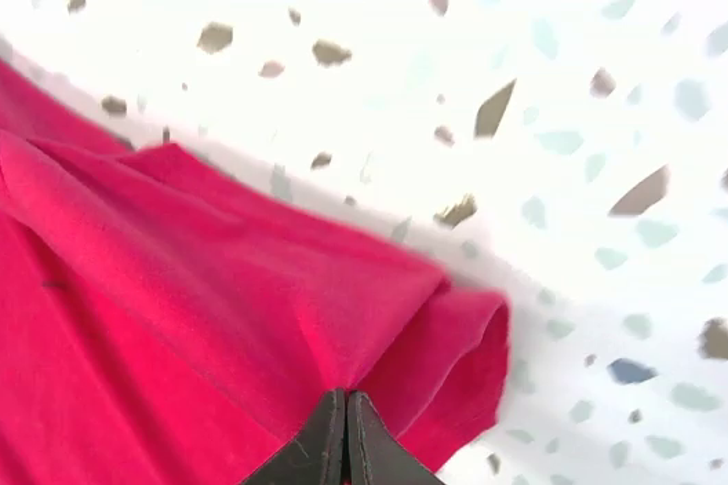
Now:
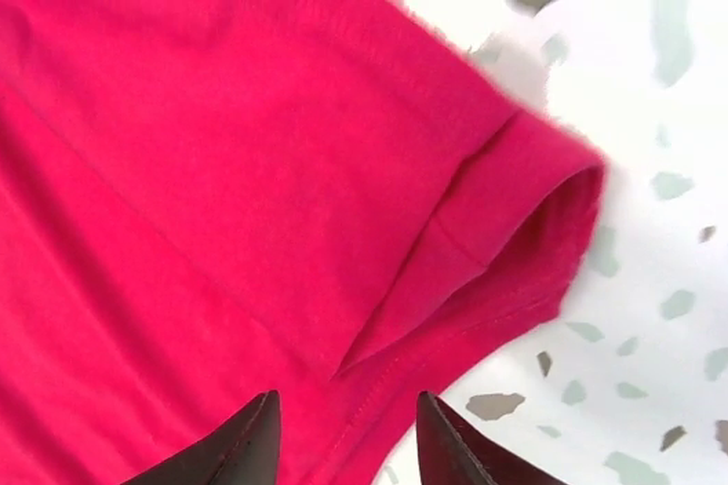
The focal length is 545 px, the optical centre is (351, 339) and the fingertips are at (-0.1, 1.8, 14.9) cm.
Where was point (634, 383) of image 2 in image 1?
[564, 475]
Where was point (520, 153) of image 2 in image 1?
[447, 316]
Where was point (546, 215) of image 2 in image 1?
[474, 354]
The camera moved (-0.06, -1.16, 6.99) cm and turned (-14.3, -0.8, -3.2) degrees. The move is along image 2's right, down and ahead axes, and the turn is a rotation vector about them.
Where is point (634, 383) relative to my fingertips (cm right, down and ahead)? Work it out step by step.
Match in image 1: (564, 475)
Lens distortion: small
Corrected for the turn = (564, 475) rotated by (14.3, 0.8, 3.2) degrees = (562, 348)
Disparity in x = 562 - 634 = -72 px
Pixels from centre = 562 - 351 = 211 px
Depth = (focal length · move right - pixels from centre · move ahead) / disparity = (545 · (-0.06) - 211 · 6.99) / (-72) = (-32.7 - 1474.89) / (-72) = -1507.59 / (-72) = 20.9 cm
Right of the camera = (x - centre x) · depth / focal length = (634 - 351) · 20.9 / 545 = 10.9 cm
Down from the camera = (y - centre y) · depth / focal length = (383 - 339) · 20.9 / 545 = 1.7 cm
Offset = (right, down, depth) - fingertips = (10.9, 1.7, 20.9) - (-0.1, 1.8, 14.9) = (11.0, -0.1, 6.0) cm
Between the fingers? no
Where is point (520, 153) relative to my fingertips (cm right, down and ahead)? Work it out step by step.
Match in image 1: (447, 316)
Lens distortion: small
Corrected for the turn = (447, 316) rotated by (14.3, 0.8, 3.2) degrees = (464, 181)
Disparity in x = 464 - 520 = -56 px
Pixels from centre = 464 - 351 = 113 px
Depth = (focal length · move right - pixels from centre · move ahead) / disparity = (545 · (-0.06) - 113 · 6.99) / (-56) = (-32.7 - 789.87) / (-56) = -822.57 / (-56) = 14.7 cm
Right of the camera = (x - centre x) · depth / focal length = (520 - 351) · 14.7 / 545 = 4.6 cm
Down from the camera = (y - centre y) · depth / focal length = (153 - 339) · 14.7 / 545 = -5.0 cm
Offset = (right, down, depth) - fingertips = (4.6, -5.0, 14.7) - (-0.1, 1.8, 14.9) = (4.7, -6.8, -0.2) cm
Between the fingers? no
